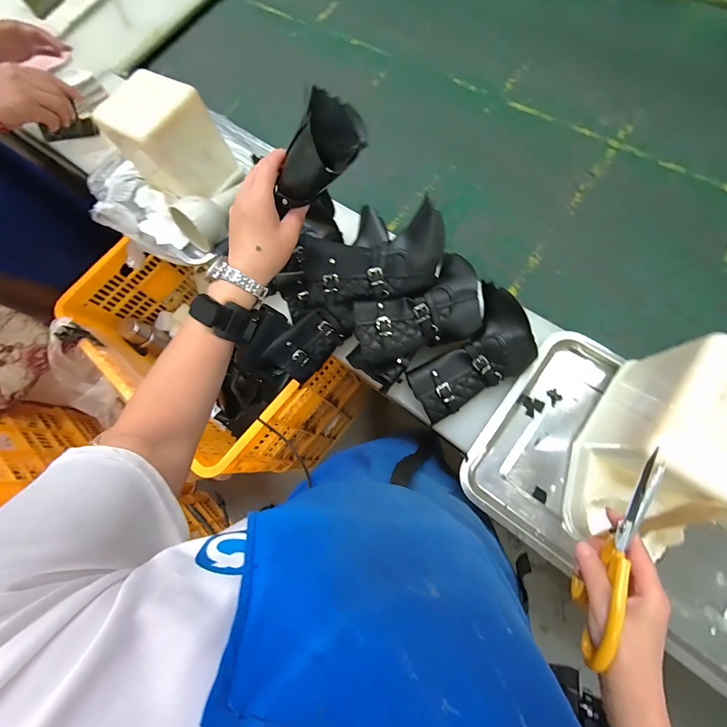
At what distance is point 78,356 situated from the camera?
2.685 ft

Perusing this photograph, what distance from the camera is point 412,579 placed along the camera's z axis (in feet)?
0.630

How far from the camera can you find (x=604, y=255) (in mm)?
606

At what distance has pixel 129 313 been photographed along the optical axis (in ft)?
3.150

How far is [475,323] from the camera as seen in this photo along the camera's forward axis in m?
0.494

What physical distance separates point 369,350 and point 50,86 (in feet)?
2.178

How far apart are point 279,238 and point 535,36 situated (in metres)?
0.962

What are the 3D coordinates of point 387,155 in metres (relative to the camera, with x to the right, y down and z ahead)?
(0.062, -0.529, 0.872)

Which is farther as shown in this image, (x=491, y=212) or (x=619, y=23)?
(x=619, y=23)

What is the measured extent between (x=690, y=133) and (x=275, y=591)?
3.337 ft

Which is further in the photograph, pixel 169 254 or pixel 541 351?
pixel 169 254

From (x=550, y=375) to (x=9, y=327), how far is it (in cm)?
124.4

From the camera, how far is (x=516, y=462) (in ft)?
1.592

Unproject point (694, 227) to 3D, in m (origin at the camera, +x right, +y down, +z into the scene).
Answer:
(0.579, -0.237, 0.597)

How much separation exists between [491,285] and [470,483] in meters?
0.280

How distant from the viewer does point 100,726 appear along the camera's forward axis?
0.109 m

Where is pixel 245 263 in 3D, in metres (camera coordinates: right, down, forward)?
(-0.114, -0.097, 0.330)

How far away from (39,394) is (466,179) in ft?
4.339

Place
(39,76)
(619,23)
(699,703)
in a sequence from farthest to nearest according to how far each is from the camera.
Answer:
1. (699,703)
2. (619,23)
3. (39,76)

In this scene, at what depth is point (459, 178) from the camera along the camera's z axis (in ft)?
2.174

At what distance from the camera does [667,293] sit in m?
0.559

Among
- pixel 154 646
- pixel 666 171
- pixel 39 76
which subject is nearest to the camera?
pixel 154 646
